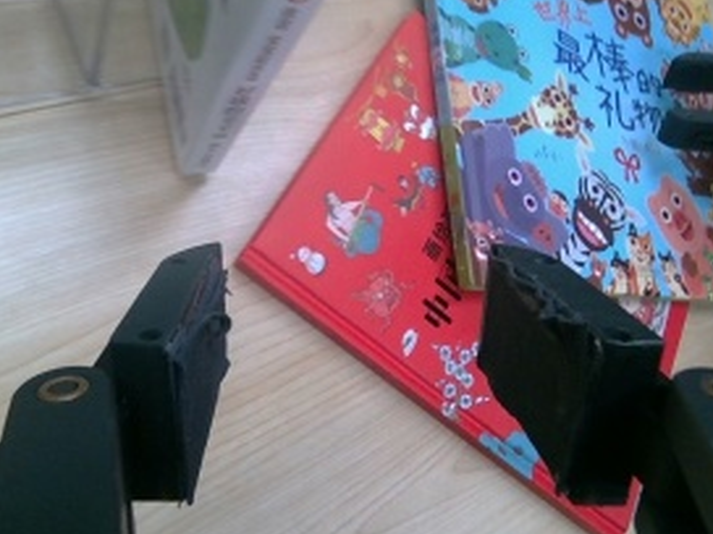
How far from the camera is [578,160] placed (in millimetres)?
332

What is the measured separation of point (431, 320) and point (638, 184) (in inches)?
6.87

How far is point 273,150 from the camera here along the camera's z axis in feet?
0.855

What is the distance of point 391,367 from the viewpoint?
255 millimetres

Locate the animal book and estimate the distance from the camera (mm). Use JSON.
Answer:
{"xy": [585, 124], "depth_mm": 344}

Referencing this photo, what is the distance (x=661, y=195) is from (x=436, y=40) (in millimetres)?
175

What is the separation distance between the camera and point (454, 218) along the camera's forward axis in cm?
27.9

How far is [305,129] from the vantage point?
0.891 feet

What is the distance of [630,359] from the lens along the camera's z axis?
73mm

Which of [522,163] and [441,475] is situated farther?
[522,163]

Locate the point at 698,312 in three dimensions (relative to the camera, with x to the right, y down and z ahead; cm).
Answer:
(22.1, 3.0, 39.2)

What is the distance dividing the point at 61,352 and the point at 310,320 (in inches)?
3.97

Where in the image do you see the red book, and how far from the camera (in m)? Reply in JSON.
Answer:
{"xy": [373, 265], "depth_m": 0.261}

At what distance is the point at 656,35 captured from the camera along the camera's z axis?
41.0 cm

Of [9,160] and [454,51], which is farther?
[454,51]

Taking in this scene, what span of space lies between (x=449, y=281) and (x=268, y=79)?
147 millimetres

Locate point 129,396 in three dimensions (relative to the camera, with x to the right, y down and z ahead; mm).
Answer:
(-30, 17, 71)

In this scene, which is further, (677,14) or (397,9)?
(677,14)

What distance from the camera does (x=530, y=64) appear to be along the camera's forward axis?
331mm
